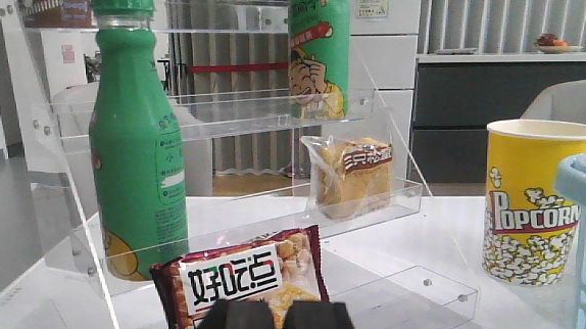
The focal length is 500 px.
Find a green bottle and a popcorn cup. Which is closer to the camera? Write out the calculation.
Green bottle: pixel (137, 153), depth ≈ 35.3 cm
Popcorn cup: pixel (530, 199), depth ≈ 54.5 cm
Depths: 35.3 < 54.5
Answer: green bottle
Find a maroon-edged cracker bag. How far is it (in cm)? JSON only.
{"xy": [244, 281], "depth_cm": 37.2}
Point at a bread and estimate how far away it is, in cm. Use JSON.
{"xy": [353, 176], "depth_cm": 48.1}
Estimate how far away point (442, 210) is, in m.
0.852
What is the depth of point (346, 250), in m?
0.695
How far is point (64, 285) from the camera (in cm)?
60.5
